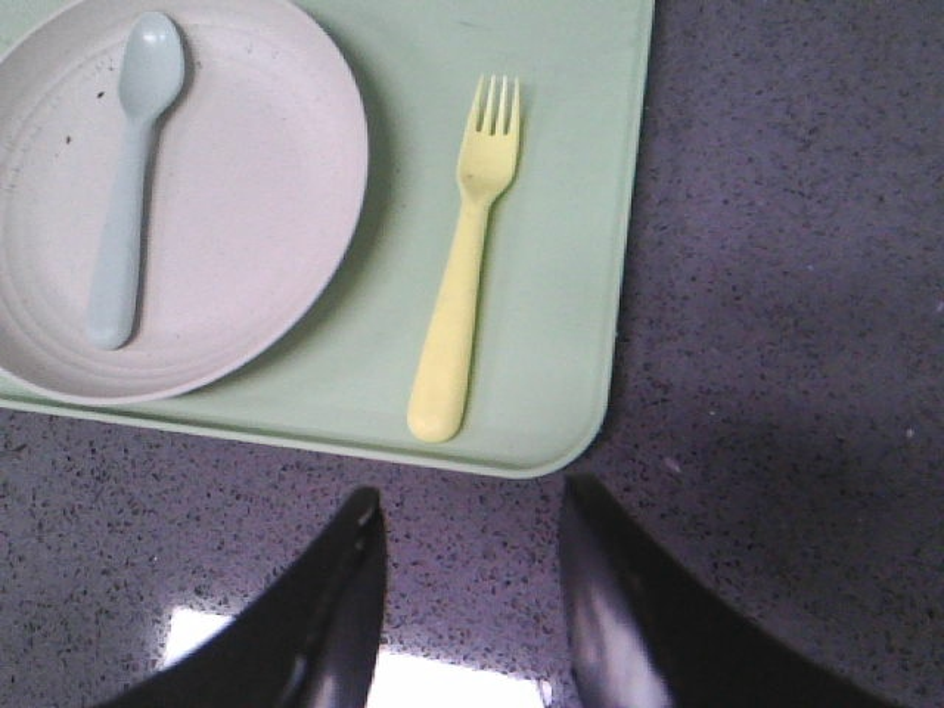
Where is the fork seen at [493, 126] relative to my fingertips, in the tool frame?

Go 0.01 m to the right, 0.05 m up and 0.24 m forward.

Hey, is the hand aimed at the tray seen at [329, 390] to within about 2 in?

no

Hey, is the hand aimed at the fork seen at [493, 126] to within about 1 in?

no

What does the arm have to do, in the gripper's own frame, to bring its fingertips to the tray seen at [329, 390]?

Measured from the fingertips in gripper coordinates, the tray seen at [329, 390] lies 0.06 m to the left, 0.06 m down and 0.18 m forward.

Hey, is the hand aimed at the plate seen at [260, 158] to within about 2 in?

no

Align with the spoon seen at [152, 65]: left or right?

Going by the photo, left.

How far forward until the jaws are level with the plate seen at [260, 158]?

0.24 m.

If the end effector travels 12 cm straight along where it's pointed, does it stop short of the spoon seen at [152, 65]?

yes

